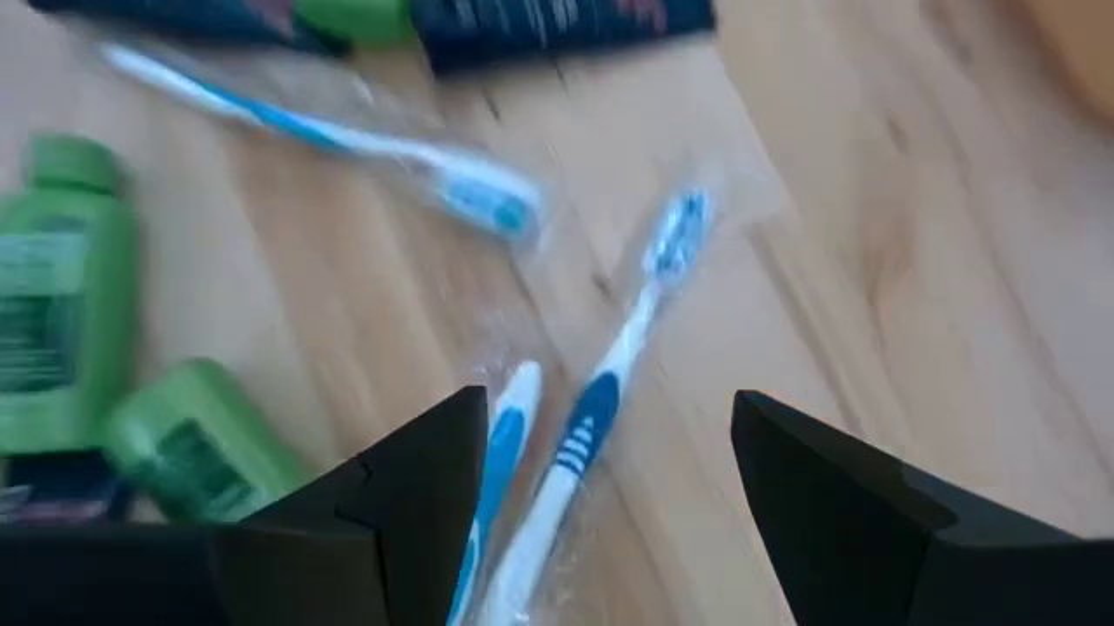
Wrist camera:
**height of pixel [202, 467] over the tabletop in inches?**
0.9 inches

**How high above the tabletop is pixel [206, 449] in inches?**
0.9 inches

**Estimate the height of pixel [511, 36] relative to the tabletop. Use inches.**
0.7 inches

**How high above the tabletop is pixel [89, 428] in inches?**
0.8 inches

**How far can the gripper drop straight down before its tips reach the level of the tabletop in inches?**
3.1 inches

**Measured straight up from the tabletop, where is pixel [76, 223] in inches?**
0.9 inches

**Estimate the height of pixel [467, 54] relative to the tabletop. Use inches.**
0.6 inches

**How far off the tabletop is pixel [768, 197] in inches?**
0.0 inches

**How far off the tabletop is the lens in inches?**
7.5 inches

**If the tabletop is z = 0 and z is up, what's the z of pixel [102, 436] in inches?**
0.7 inches

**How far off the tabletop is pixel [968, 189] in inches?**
0.0 inches

